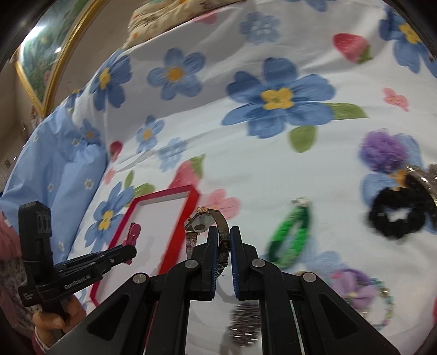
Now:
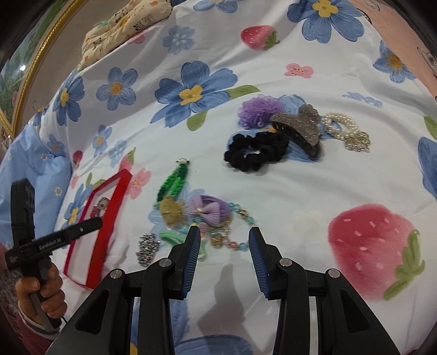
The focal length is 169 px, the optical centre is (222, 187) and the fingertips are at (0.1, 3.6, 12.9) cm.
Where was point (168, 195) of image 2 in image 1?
[285, 253]
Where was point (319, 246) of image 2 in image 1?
out of view
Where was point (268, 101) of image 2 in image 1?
[394, 142]
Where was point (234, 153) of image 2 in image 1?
[380, 213]
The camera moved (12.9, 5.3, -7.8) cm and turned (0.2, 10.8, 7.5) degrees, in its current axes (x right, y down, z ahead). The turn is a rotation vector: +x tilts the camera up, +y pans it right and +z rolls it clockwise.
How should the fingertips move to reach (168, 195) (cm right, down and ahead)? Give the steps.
In image 1: (285, 253)
Lens distortion: too large to triangulate
Depth ~ 24.8 cm
Right of the camera ~ -8.2 cm
Down from the camera ~ 1.2 cm
Offset = (right, down, depth) - fingertips = (-8.2, 1.2, 24.8) - (0.1, 3.6, 12.9) = (-8.3, -2.4, 11.9) cm
Is that point where the fingertips would close? no
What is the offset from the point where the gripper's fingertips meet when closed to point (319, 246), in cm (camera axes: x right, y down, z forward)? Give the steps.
In image 1: out of view, so can't triangulate
Depth ~ 12.5 cm
Right of the camera ~ 8.7 cm
Down from the camera ~ 5.3 cm
Offset = (right, down, depth) - fingertips = (8.7, 5.3, 12.5) - (0.1, 3.6, 12.9) = (8.6, 1.7, -0.4) cm
Is that point where the fingertips would close? no
